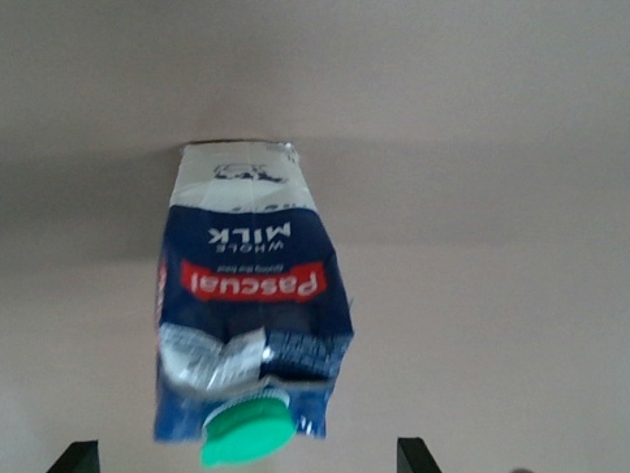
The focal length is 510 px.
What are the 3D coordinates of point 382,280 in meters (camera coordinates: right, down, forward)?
(0.053, 0.035, 0.403)

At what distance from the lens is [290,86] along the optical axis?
1.039 feet

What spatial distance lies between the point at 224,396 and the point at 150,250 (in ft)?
0.735

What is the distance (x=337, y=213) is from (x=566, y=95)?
6.59 inches

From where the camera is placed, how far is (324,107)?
1.070 feet

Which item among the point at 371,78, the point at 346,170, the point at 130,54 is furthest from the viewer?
the point at 346,170

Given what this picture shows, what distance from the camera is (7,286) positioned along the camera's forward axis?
36.2 cm

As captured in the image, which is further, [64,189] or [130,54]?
[64,189]

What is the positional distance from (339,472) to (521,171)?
1.181 feet

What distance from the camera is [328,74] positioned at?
1.037 feet

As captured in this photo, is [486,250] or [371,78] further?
[486,250]

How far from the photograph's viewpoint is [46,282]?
0.365 metres

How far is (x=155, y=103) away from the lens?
1.018 ft

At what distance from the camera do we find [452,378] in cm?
47.0

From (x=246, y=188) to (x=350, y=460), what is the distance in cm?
38.1

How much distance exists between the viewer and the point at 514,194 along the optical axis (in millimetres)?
377

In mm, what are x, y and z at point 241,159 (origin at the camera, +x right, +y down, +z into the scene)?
(-43, -44, 291)

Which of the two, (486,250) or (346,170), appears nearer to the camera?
(346,170)

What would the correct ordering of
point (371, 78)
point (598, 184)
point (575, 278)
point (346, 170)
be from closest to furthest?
point (371, 78) → point (346, 170) → point (598, 184) → point (575, 278)

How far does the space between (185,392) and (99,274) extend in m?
0.239

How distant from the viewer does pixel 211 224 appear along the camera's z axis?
21.7cm

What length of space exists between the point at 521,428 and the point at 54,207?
486 millimetres

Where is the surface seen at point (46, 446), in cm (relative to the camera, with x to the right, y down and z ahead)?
(-25.8, 20.1, 45.5)
